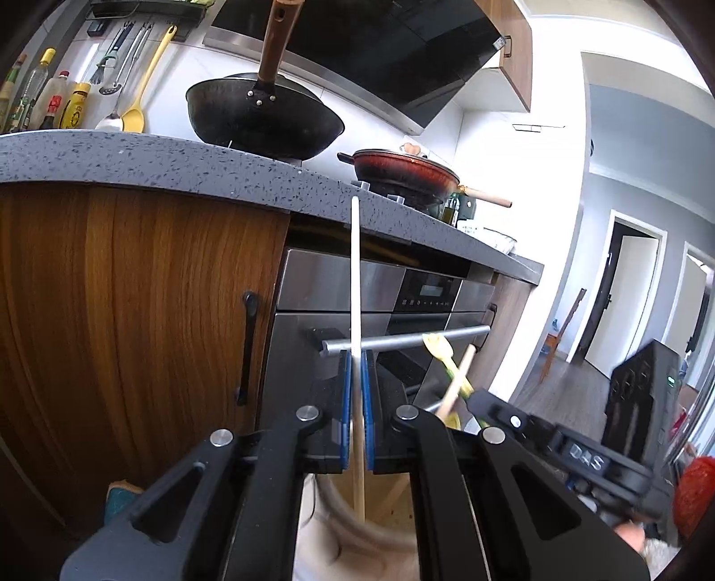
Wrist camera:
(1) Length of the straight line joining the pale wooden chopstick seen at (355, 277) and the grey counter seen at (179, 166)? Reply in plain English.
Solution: I get 6.9 inches.
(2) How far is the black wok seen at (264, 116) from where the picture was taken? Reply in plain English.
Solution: Around 14.9 inches.
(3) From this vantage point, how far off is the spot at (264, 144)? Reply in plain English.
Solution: Looks like 17.3 inches.
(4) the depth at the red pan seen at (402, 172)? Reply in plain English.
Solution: Around 25.5 inches.
